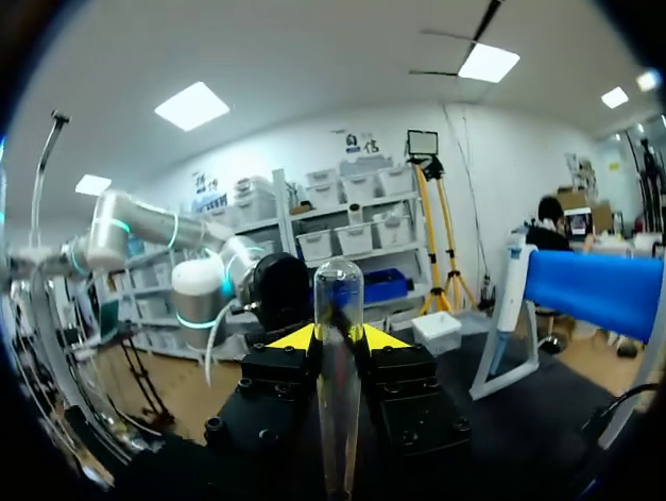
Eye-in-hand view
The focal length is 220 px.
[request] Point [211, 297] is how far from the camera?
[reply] about 33.7 cm
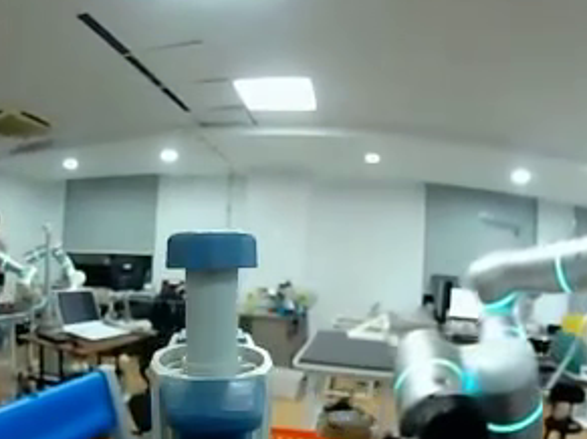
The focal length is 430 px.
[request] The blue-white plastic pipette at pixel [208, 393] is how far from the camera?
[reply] about 7.1 cm
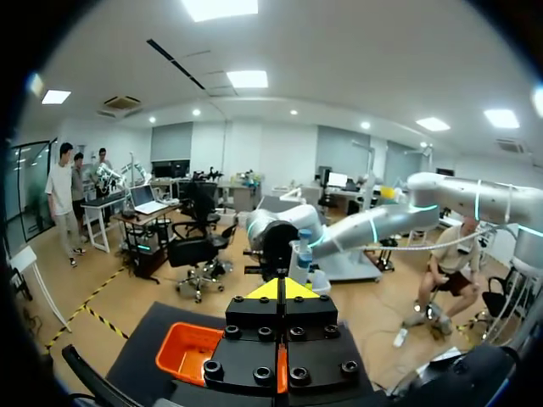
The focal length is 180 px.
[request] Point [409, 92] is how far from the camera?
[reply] about 171.5 cm
